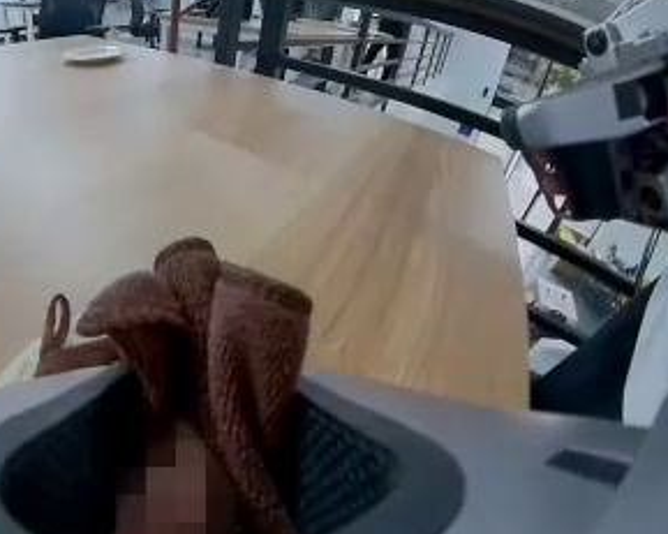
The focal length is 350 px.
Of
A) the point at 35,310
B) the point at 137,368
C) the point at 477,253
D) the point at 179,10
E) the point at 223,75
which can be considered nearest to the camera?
the point at 137,368

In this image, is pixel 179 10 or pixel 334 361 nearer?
pixel 334 361

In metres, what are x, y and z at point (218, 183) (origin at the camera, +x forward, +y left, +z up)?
(0.315, 0.107, 0.079)

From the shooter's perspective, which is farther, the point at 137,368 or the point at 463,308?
the point at 463,308

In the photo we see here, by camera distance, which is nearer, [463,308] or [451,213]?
[463,308]

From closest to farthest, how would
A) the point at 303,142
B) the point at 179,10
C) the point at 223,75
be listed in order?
the point at 303,142
the point at 223,75
the point at 179,10

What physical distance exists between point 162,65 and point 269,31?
0.306 m

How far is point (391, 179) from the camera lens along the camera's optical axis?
17.36 inches

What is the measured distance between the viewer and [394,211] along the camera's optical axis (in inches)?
14.92

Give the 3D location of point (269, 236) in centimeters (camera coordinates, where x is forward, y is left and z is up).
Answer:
(28.2, 5.1, 2.4)

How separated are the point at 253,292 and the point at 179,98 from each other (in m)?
0.515

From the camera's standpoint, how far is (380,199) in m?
0.390

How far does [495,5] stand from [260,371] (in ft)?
2.505

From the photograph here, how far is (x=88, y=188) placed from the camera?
0.801 ft

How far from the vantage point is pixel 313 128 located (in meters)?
0.504

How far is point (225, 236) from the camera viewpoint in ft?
0.861

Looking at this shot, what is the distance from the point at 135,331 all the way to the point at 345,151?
427mm

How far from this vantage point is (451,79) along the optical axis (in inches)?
241.02

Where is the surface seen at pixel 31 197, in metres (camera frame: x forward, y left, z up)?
(0.208, 0.242, 0.048)

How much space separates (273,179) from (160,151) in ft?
0.424

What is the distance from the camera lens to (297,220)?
31.2 centimetres

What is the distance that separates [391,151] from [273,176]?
228 millimetres

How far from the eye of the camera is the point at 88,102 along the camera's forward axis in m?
0.372
